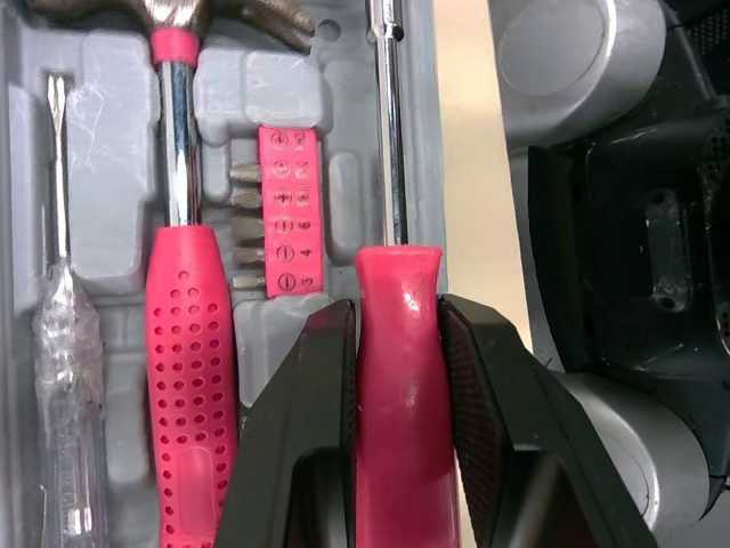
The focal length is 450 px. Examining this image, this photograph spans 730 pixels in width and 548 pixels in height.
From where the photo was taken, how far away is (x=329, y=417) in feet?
0.205

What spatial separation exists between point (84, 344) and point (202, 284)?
3.3 centimetres

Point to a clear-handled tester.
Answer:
(63,343)

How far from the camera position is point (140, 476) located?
0.391ft

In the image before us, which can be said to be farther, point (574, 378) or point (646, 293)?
point (574, 378)

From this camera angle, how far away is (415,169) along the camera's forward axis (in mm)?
130

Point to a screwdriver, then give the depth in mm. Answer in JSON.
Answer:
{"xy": [398, 377], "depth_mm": 85}

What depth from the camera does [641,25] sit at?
0.767 feet

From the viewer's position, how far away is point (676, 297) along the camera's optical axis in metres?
0.209

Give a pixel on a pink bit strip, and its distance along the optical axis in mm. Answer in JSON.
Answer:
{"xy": [281, 211], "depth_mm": 121}

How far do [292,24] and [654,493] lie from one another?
0.274 meters

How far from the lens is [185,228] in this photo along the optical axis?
11.6 centimetres

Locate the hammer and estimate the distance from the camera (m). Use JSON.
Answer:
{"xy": [183, 309], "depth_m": 0.113}

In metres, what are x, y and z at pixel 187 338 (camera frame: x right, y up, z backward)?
(-0.045, -0.015, -0.114)

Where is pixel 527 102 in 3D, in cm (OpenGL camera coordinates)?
(9.7, 10.5, -26.2)

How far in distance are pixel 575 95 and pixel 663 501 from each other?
8.76 inches

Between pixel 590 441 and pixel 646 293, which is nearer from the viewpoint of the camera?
pixel 590 441

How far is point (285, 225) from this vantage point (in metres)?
0.121

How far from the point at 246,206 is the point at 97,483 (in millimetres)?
83

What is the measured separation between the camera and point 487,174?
15.7 centimetres

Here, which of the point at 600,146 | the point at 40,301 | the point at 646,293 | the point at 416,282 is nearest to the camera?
the point at 416,282
